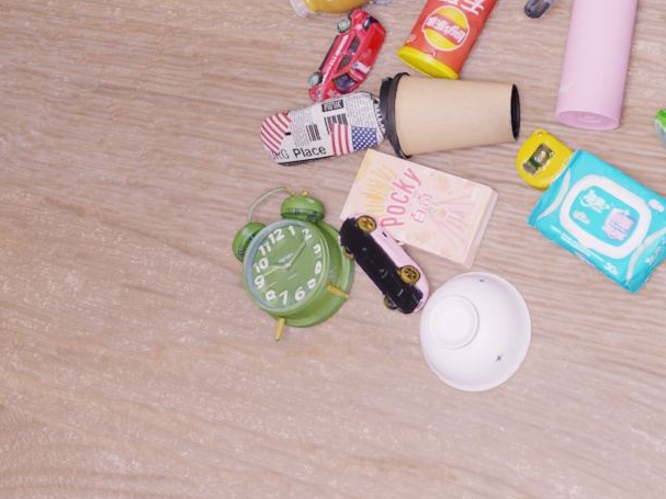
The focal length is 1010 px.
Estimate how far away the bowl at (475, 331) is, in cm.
98.4
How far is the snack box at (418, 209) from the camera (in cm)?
106.5
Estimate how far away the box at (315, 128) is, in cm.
111.7
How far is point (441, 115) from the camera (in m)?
1.010
